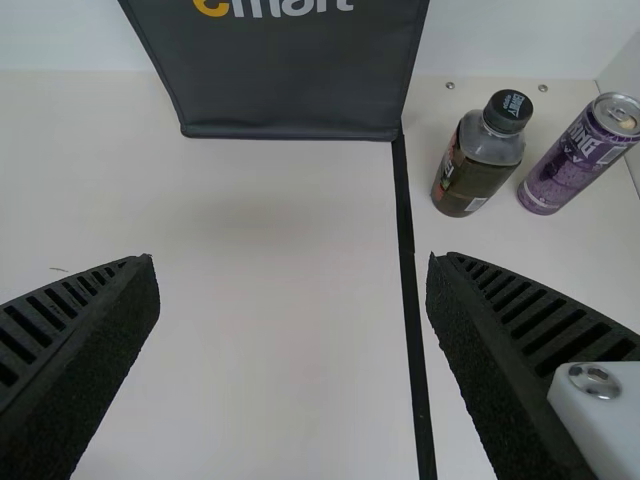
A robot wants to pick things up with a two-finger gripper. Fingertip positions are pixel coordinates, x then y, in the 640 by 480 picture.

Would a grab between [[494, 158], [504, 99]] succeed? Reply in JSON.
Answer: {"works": true}

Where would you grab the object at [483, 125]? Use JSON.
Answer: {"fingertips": [[457, 119], [536, 142]]}

